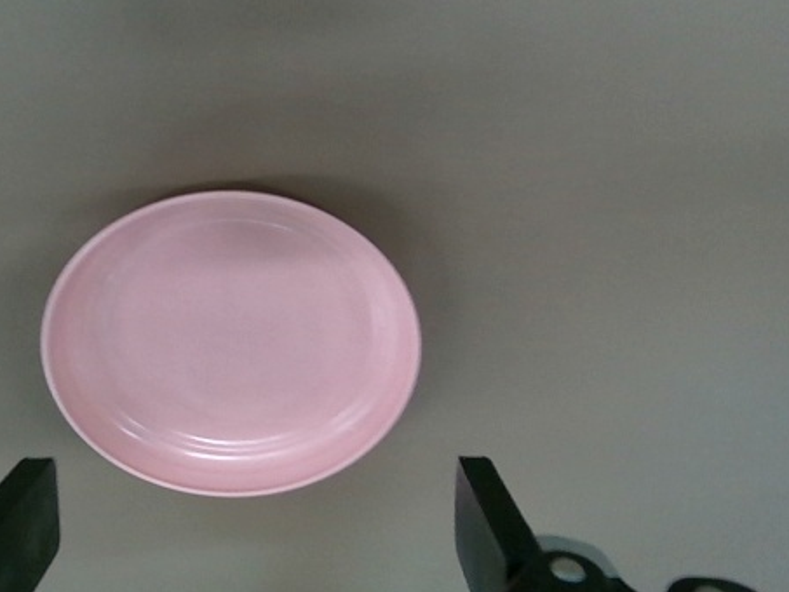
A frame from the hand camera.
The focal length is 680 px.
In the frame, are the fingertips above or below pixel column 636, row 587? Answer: The fingertips appear above pixel column 636, row 587 in the frame.
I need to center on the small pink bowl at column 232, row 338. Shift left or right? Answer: I'd say left.
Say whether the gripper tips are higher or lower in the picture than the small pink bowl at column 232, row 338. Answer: In the picture, the gripper tips appear lower than the small pink bowl at column 232, row 338.
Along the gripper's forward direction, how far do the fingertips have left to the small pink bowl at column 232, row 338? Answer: I'd say 20.8 cm.
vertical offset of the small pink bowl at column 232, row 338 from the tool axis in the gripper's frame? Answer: Move 2.4 cm down.
